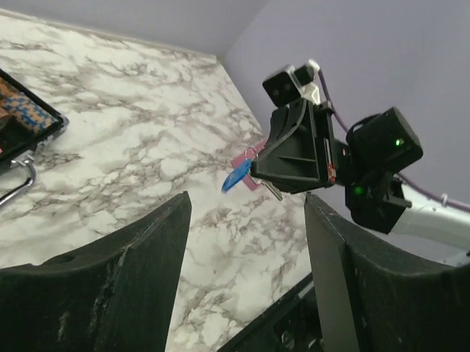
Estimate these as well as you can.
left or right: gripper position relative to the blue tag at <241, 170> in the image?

right

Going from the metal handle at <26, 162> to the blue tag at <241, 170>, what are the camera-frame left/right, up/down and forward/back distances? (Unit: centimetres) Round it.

31 to the right, 1 down and 14 back

